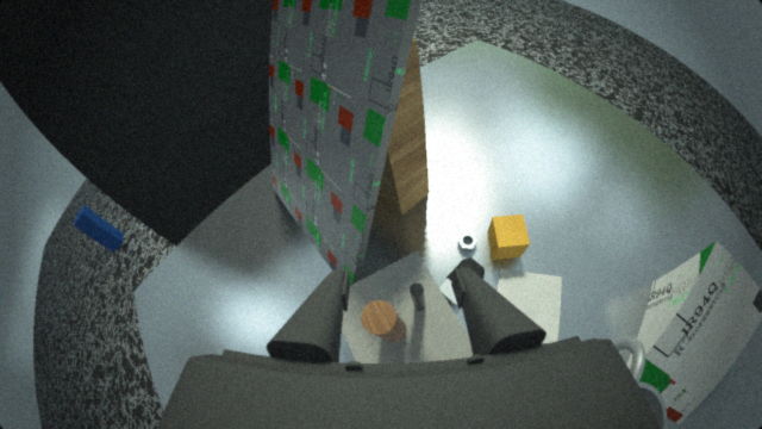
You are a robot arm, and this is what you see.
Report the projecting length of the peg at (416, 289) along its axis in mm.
Approx. 48 millimetres.
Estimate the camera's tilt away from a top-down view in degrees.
Approx. 33°.
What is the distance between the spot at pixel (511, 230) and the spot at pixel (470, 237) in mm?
Approx. 41 millimetres.
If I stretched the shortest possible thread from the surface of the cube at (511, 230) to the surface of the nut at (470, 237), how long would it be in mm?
Approx. 13 millimetres.
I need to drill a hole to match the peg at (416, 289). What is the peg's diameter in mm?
Approx. 8 millimetres.
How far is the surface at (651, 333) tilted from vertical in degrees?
Approx. 0°.
